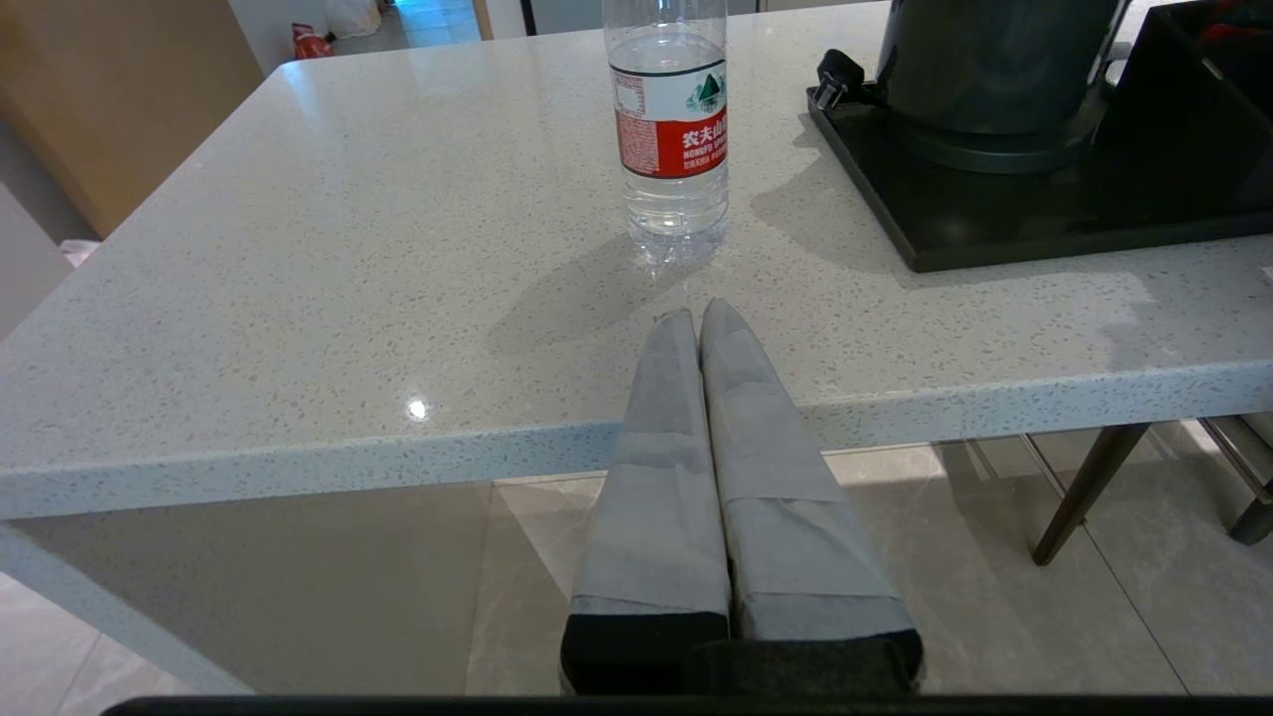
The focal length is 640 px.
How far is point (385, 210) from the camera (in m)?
0.467
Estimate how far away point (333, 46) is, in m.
2.895
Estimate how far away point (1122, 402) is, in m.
0.312
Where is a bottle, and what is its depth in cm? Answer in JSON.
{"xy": [664, 33], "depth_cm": 29.7}
